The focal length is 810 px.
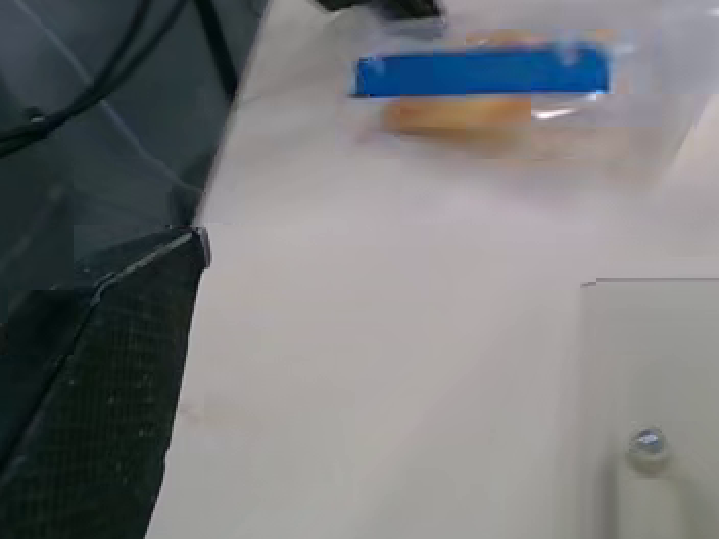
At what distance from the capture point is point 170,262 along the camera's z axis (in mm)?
91

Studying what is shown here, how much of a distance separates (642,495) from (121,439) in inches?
8.17

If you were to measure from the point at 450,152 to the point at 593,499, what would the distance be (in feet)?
0.716

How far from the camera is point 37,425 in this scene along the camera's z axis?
6.5cm

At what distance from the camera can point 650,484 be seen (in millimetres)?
249

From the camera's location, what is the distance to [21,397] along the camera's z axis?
66 millimetres

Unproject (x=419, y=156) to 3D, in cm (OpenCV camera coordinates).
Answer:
(3.2, -6.1, 42.7)

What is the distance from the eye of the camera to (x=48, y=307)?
0.249ft

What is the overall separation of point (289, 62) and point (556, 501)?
14.60 inches

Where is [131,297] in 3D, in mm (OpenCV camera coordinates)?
(-22, 2, 82)

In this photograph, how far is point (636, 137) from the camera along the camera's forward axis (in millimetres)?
395

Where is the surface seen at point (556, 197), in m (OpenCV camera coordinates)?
(0.094, -0.035, 0.376)

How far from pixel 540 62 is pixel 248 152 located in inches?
6.90

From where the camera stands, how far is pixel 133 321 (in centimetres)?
8.2

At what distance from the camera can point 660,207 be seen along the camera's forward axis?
0.356m

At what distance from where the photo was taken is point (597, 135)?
0.404 metres
